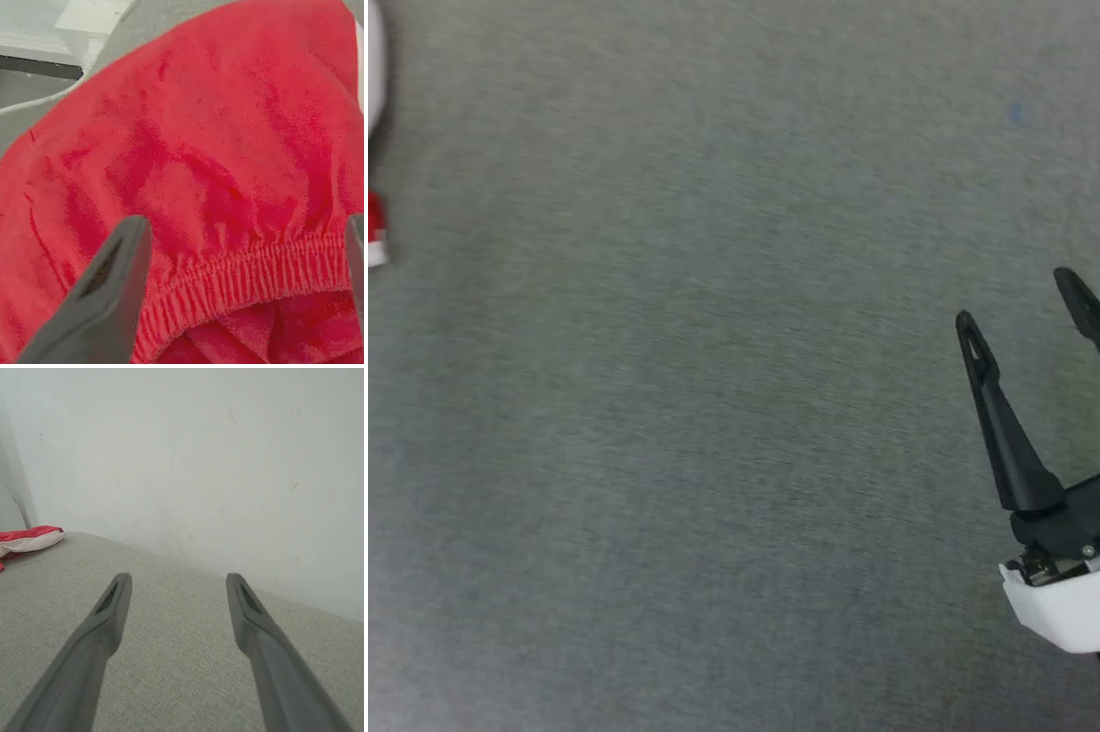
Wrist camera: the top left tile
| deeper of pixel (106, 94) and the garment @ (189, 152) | Pixel (106, 94) |
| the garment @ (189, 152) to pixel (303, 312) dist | 8cm |
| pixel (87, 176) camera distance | 21cm |
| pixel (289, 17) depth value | 22cm |
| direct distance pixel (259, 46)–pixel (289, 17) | 2cm |
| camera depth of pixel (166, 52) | 24cm |
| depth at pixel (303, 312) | 18cm |
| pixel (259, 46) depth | 22cm |
